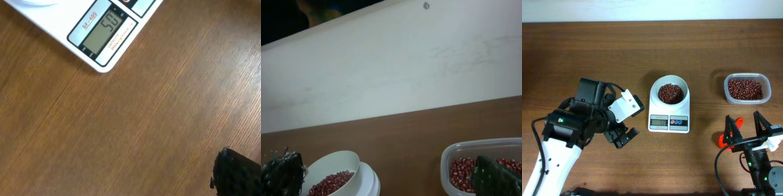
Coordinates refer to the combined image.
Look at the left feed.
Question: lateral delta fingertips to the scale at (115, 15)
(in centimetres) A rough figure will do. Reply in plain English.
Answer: The side offset from the fingertips to the scale at (115, 15) works out to 2 centimetres to the right.

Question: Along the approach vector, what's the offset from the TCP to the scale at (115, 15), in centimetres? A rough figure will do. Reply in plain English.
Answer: Moving straight along its axis, the tool tip reaches the level of the scale at (115, 15) after 22 centimetres.

